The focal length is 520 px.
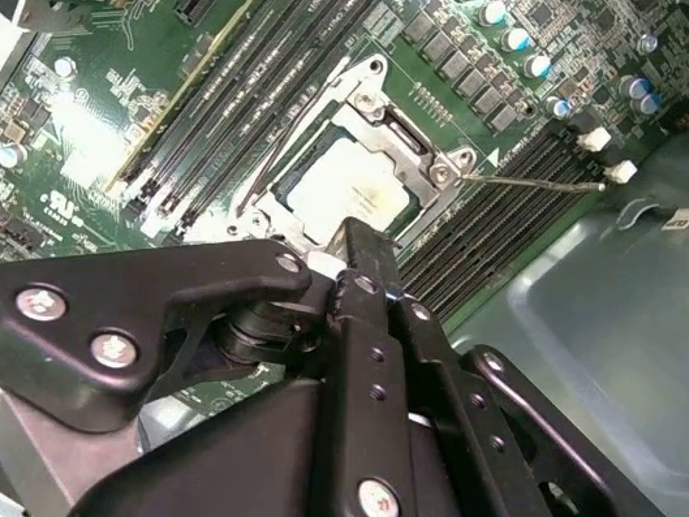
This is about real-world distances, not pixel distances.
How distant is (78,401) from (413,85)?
0.19 metres

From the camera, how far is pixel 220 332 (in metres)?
0.11

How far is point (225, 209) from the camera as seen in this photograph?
0.768ft

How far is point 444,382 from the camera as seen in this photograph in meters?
0.10

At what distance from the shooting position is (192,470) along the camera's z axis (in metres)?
0.06

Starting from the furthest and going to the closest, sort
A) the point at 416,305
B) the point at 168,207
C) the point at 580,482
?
the point at 168,207
the point at 416,305
the point at 580,482

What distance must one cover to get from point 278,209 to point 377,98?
0.06 meters

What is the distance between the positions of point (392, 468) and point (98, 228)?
20.9cm

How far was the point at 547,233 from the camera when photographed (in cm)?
25.3

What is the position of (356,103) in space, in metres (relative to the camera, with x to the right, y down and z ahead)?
(0.005, -0.064, 0.216)

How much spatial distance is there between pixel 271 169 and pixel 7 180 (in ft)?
0.38

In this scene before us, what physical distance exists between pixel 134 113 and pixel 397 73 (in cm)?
11.2

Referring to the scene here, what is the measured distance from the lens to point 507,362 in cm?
12.5

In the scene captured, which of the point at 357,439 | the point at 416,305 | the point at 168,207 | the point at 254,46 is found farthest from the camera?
the point at 168,207

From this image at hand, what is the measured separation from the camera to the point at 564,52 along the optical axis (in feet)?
0.72

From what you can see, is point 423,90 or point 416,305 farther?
point 423,90

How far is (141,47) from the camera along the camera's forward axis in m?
0.20

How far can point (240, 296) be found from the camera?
0.10 meters

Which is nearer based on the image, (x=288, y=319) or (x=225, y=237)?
(x=288, y=319)

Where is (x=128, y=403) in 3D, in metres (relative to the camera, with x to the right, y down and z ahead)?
(-0.028, 0.019, 0.065)

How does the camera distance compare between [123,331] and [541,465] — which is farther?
[541,465]

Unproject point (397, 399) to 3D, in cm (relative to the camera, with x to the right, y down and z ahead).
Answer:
(0.9, 2.3, 8.4)

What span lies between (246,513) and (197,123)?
0.19 m
